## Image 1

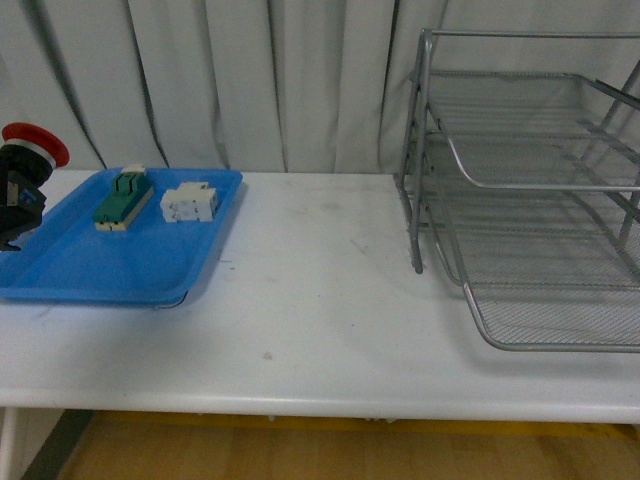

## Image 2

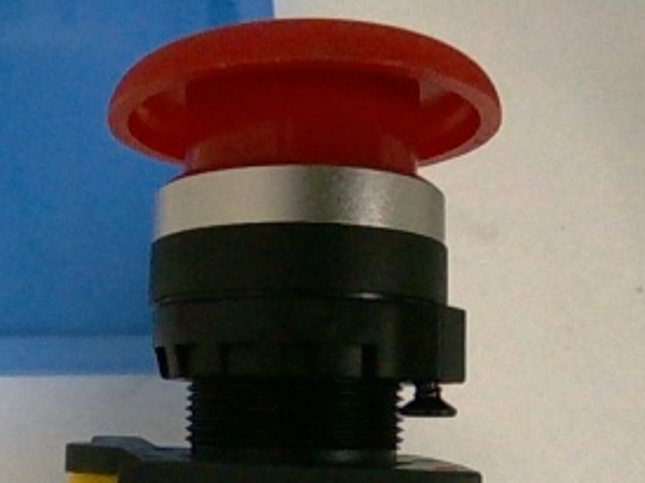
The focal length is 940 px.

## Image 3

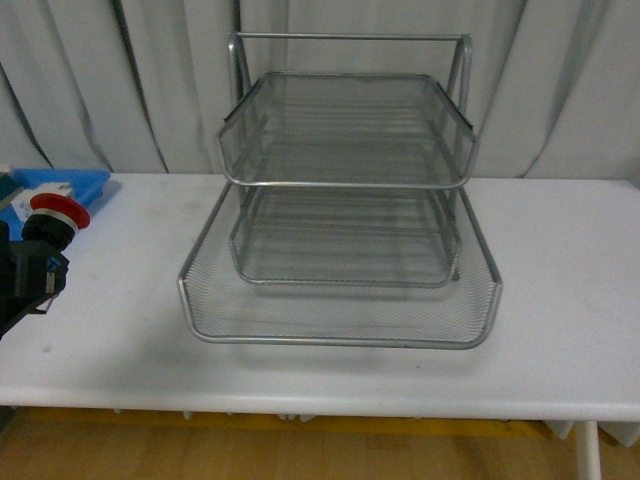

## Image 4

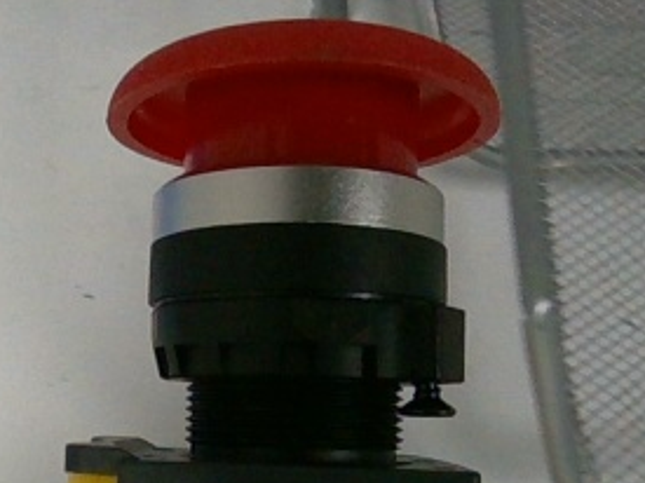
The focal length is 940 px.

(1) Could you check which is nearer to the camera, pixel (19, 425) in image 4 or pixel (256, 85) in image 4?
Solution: Pixel (256, 85) in image 4.
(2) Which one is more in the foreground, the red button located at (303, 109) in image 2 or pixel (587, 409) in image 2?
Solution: The red button located at (303, 109) in image 2.
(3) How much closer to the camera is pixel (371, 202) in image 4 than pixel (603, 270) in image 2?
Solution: 30.6 cm.
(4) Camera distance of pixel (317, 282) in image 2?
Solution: 7.6 cm.
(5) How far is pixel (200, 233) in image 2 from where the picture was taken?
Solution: 7.8 cm.
